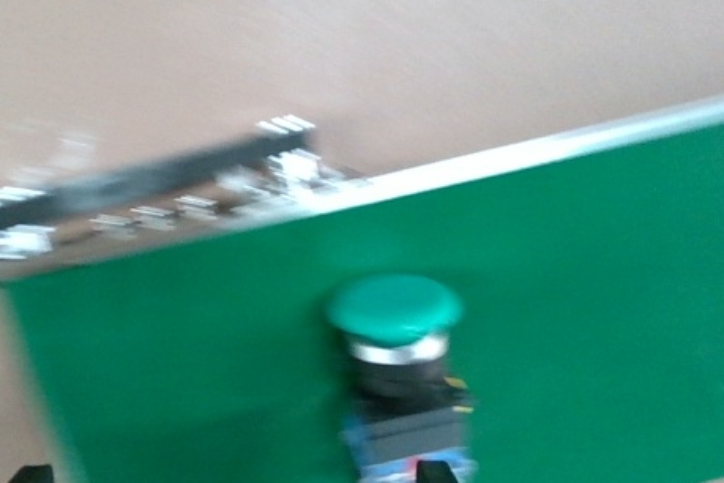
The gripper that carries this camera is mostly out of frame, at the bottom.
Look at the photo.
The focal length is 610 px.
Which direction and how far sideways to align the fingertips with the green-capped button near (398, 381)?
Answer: Probably 51mm to the right.
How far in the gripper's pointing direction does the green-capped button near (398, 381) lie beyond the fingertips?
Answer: The green-capped button near (398, 381) is 42mm ahead.
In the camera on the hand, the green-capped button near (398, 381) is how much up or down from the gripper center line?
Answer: About 13mm up.
